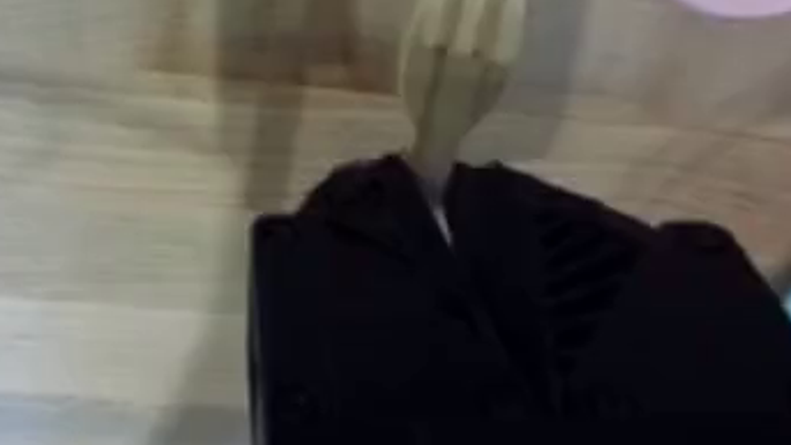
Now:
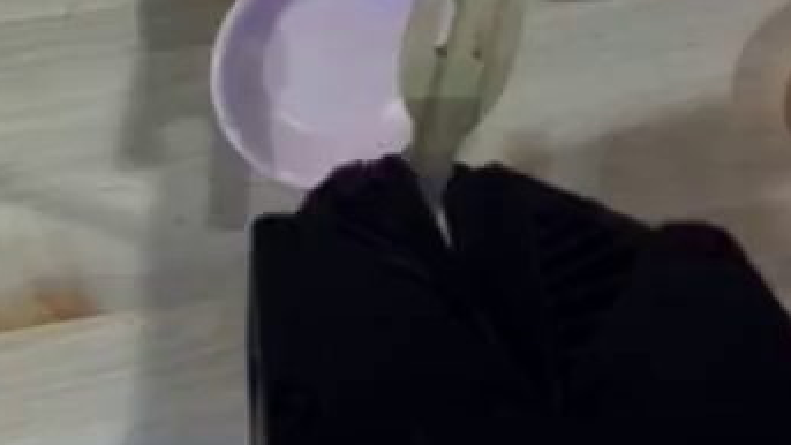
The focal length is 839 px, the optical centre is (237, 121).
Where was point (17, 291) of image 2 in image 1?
[323, 44]
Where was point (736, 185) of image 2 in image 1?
out of view
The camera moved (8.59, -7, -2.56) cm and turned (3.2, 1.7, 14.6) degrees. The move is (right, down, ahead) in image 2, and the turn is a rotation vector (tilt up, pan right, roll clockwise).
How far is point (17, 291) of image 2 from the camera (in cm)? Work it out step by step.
Match in image 1: (323, 44)
Lens distortion: small
Without the rotation = (323, 44) rotated by (-3.2, -1.7, -14.6) degrees = (282, 75)
Parallax in x = 282 - 17 = 265 px
Pixels from centre = 282 - 237 = 45 px
Depth = (focal length · move right - pixels from centre · move ahead) / parallax = (839 · 8.59 - 45 · (-2.56)) / 265 = (7207.01 - (-115.2)) / 265 = 7322.21 / 265 = 27.6 cm
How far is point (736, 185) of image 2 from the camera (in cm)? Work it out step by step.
Match in image 1: out of view, so can't triangulate
Depth by eye ≈ 31.5 cm
